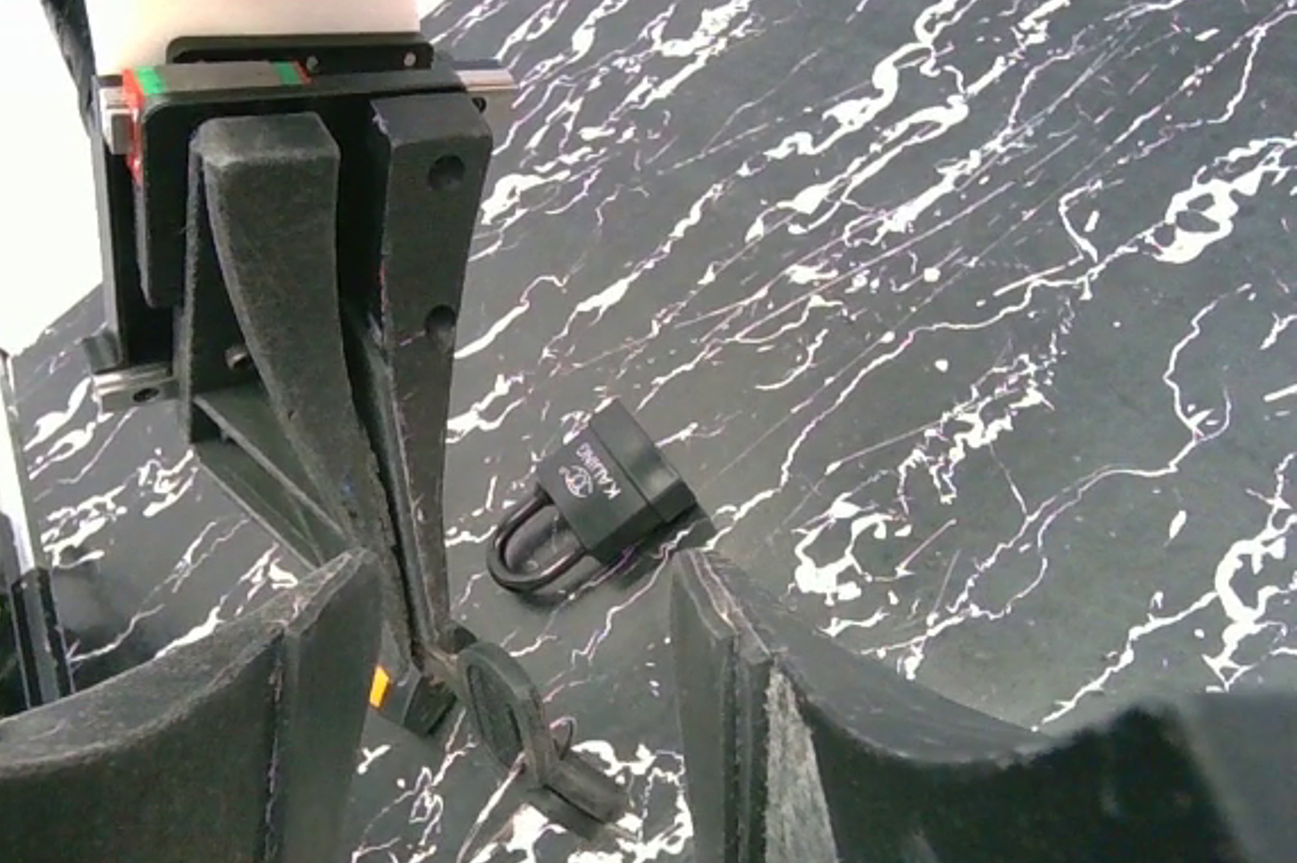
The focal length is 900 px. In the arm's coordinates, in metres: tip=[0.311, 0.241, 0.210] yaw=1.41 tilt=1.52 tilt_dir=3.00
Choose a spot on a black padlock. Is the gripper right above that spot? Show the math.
Black padlock: pixel (618, 491)
Spot straight below the gripper: (774, 834)
Offset right in the picture ≈ -0.037 m
Offset up in the picture ≈ 0.129 m
Picture right, in the arm's axes = (cos(yaw), sin(yaw)) = (cos(1.41), sin(1.41)) = (0.160, 0.987)
Picture up, in the arm's axes = (-sin(yaw), cos(yaw)) = (-0.987, 0.160)
Move = offset right × picture right + offset up × picture up = -0.037 × (0.160, 0.987) + 0.129 × (-0.987, 0.160) = (-0.133, -0.016) m
Target = tip + move = (0.311, 0.241) + (-0.133, -0.016) = (0.178, 0.225) m
Length of the move = √((-0.133)² + (-0.016)²) = 0.134 m
Lined up (within 0.02 m)? 0.134 ≥ 0.02, so no
